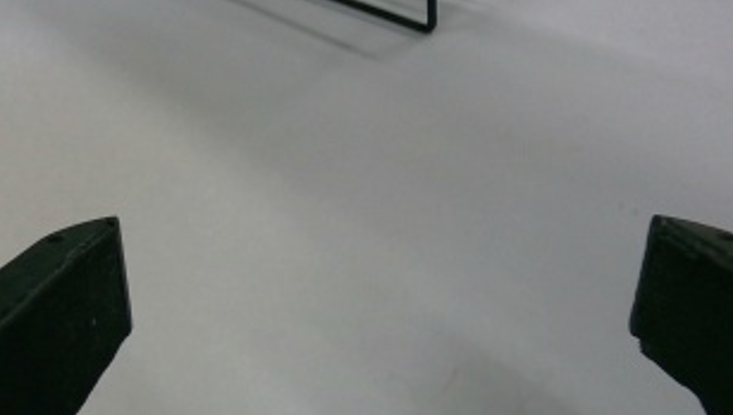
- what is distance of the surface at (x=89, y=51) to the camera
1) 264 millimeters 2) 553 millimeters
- 1)
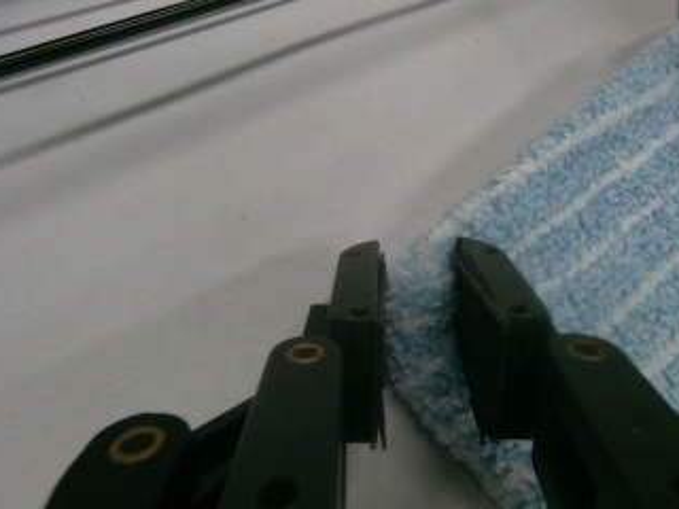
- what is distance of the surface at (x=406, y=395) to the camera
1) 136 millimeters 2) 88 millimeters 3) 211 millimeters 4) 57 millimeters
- 2)
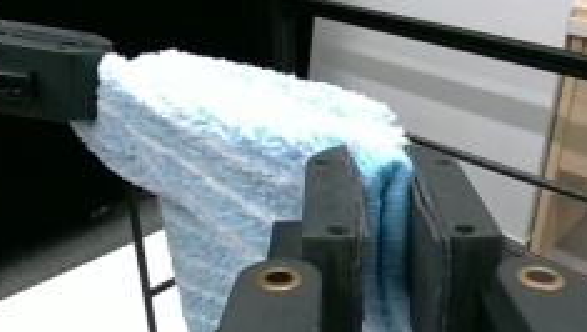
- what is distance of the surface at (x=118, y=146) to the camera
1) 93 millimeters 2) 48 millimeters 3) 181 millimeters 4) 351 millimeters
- 3)
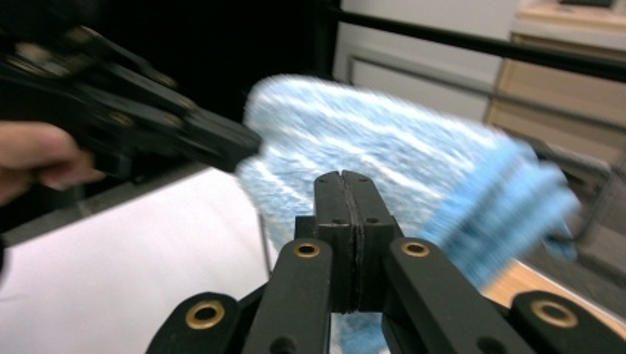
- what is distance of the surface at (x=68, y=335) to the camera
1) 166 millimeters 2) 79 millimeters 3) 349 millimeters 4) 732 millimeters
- 3)
